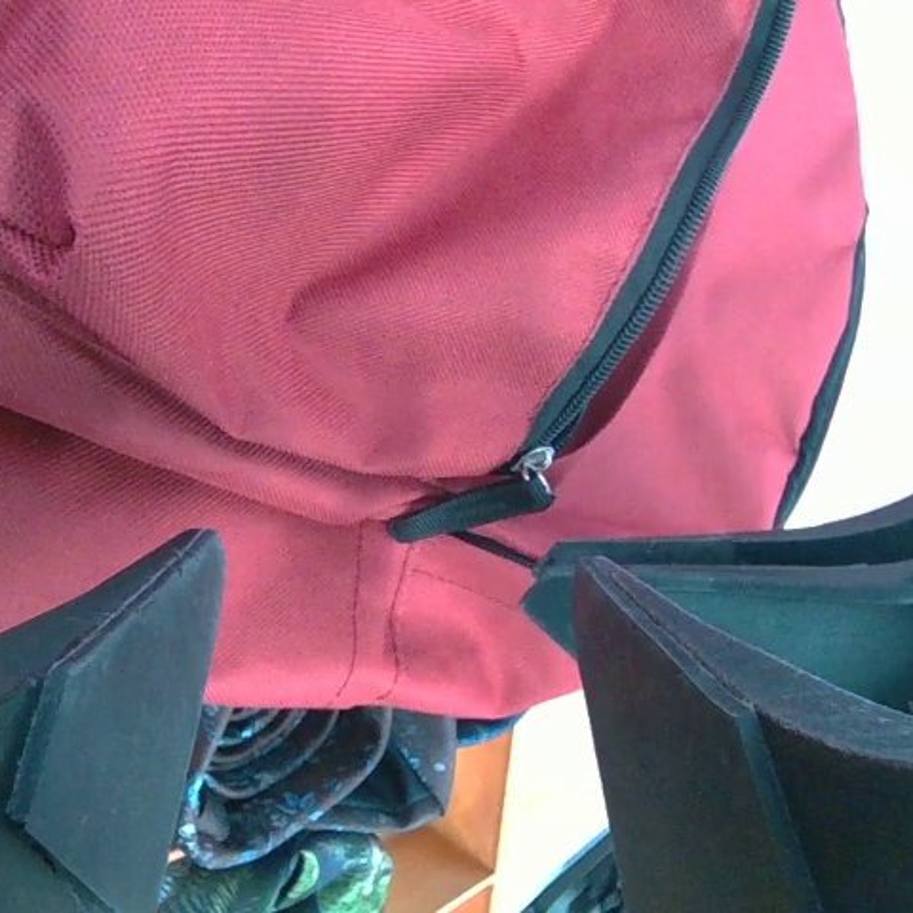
the zipper near <520, 495> left-right relation to gripper	Right.
approach-axis distance from the gripper tips to the zipper near <520, 495>	2.0 in.
depth at the bag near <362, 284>	6.7 in.
sideways alignment to the bag	Left 0.3 in.
